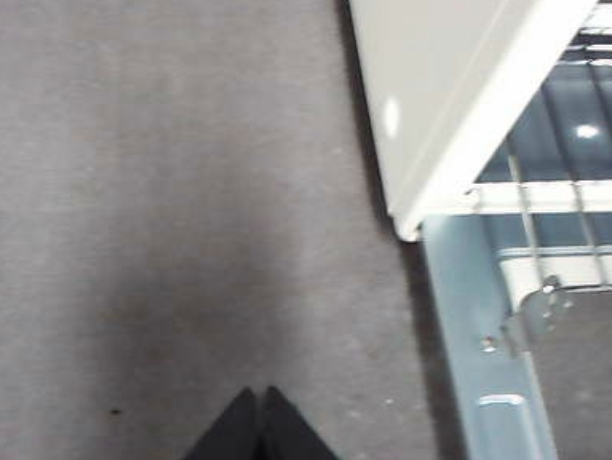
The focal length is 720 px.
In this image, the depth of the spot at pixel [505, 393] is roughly 28 cm.
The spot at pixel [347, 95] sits 40 cm from the camera.
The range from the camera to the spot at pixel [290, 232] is 35 cm.
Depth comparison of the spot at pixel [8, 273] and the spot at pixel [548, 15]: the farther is the spot at pixel [8, 273].
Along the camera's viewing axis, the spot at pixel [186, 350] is 31 cm out.
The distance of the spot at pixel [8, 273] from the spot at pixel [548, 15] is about 24 cm.
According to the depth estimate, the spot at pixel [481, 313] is 30 cm from the camera.
